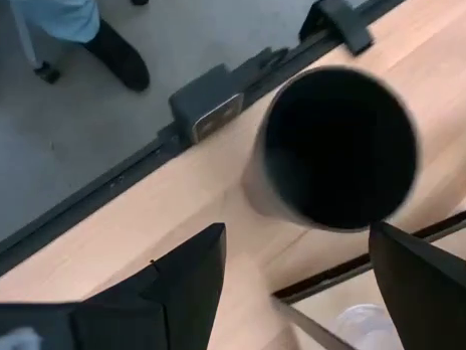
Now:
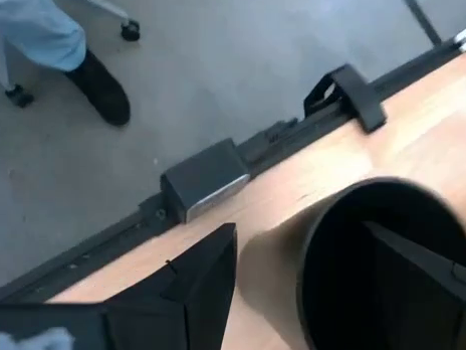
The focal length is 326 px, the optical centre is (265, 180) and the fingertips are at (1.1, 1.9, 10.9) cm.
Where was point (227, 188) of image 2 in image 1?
[224, 106]
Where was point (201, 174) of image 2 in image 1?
[200, 96]
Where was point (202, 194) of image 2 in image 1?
[203, 111]
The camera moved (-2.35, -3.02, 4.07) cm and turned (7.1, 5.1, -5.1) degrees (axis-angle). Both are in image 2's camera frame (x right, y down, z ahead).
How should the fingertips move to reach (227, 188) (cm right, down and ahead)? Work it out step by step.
Same point in image 1: (224, 106)
Lens distortion: small
With the camera's turn undone = (224, 106) rotated by (-7.1, -5.1, 5.1) degrees = (200, 142)
Disparity in y = 142 - 188 = -46 px
Pixels from centre = 142 - 180 = -38 px
Depth = (focal length * move down - pixels from centre * move ahead) / disparity = (326 * (-3.02) - (-38) * 4.07) / (-46) = (-984.52 - (-154.66)) / (-46) = -829.86 / (-46) = 18.0 cm
Right of the camera = (x - centre x) * depth / focal length = (227 - 265) * 18.0 / 326 = -2.1 cm
Down from the camera = (y - centre y) * depth / focal length = (188 - 180) * 18.0 / 326 = 0.4 cm
From the fingertips = (right, down, depth) - fingertips = (-2.1, 0.4, 18.0) - (1.1, 1.9, 10.9) = (-3.2, -1.5, 7.1) cm
If I closed now, would that point be between the fingertips? no
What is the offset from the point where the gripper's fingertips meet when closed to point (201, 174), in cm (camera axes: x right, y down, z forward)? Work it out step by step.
Same point in image 1: (200, 96)
Lens distortion: small
With the camera's turn undone = (200, 96) rotated by (-7.1, -5.1, 5.1) degrees = (177, 130)
Disparity in y = 130 - 174 = -44 px
Pixels from centre = 130 - 180 = -50 px
Depth = (focal length * move down - pixels from centre * move ahead) / disparity = (326 * (-3.02) - (-50) * 4.07) / (-44) = (-984.52 - (-203.5)) / (-44) = -781.02 / (-44) = 17.8 cm
Right of the camera = (x - centre x) * depth / focal length = (201 - 265) * 17.8 / 326 = -3.5 cm
Down from the camera = (y - centre y) * depth / focal length = (174 - 180) * 17.8 / 326 = -0.3 cm
From the fingertips = (right, down, depth) - fingertips = (-3.5, -0.3, 17.8) - (1.1, 1.9, 10.9) = (-4.6, -2.2, 6.9) cm
If I closed now, would that point be between the fingertips? no
